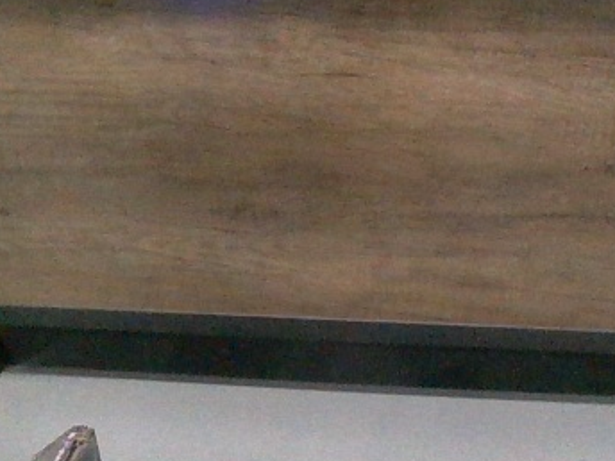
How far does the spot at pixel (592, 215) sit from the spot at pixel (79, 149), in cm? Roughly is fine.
55
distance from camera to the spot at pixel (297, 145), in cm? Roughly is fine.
74
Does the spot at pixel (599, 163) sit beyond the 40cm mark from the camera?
yes
